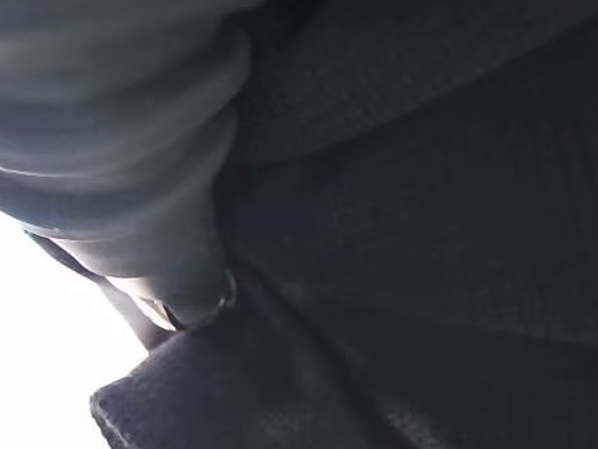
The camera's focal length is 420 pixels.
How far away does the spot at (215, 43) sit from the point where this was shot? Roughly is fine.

0.06 m

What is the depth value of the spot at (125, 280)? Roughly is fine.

0.08 m

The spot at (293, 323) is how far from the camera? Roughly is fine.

0.08 m

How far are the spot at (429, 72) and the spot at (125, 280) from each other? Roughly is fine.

0.06 m

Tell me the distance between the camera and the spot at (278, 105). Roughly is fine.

0.07 m

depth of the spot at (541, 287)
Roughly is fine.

0.06 m

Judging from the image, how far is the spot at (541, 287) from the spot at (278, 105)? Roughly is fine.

0.05 m

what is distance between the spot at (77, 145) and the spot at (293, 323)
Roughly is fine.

0.05 m

